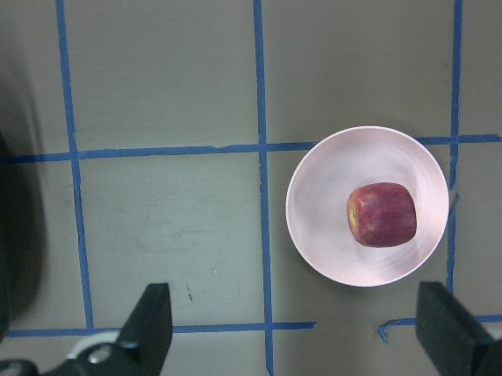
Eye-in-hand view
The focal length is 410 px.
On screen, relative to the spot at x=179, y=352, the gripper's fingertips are higher.
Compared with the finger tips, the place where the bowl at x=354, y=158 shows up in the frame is higher.
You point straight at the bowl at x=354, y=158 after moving 9.3 cm to the right and 1.0 cm up.
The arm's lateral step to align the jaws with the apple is 10.8 cm to the right.
